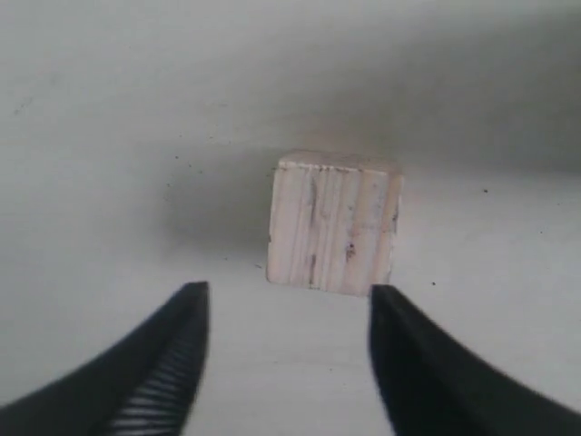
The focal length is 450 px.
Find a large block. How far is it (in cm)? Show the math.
Location: (336, 202)
Edges: (271, 214), (395, 230)
Size in pixels = sqrt((395 - 271)**2 + (230 - 214)**2) = 125 px
Real size ~ 4.8 cm
Distance = focal length * real size / size in pixels = 450 * 4.8 / 125 = 17.3 cm
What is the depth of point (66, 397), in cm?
6.6
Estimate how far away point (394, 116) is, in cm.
21.0
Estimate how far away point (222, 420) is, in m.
0.252
